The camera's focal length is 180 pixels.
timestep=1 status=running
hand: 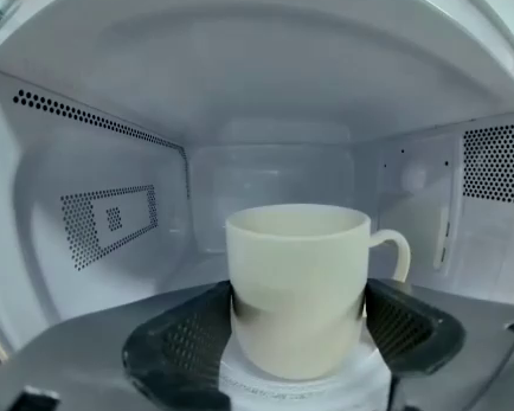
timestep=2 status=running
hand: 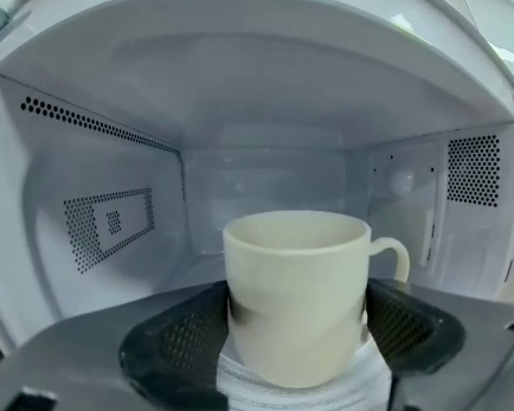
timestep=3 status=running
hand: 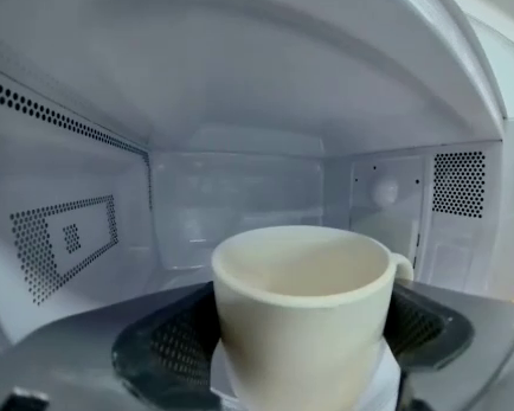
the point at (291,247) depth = 10.1 centimetres
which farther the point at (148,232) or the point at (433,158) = the point at (148,232)
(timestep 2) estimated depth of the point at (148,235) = 23.8 centimetres
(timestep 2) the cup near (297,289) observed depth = 6.3 centimetres
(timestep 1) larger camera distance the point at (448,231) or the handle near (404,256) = the point at (448,231)
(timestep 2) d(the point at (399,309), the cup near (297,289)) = 4.2 centimetres
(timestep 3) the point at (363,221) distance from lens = 21.6 centimetres
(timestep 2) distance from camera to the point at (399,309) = 5.1 centimetres
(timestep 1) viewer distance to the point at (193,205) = 30.8 centimetres
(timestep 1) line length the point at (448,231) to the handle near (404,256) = 9.6 centimetres
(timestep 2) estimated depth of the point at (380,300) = 6.3 centimetres
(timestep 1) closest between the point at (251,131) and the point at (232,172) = the point at (251,131)
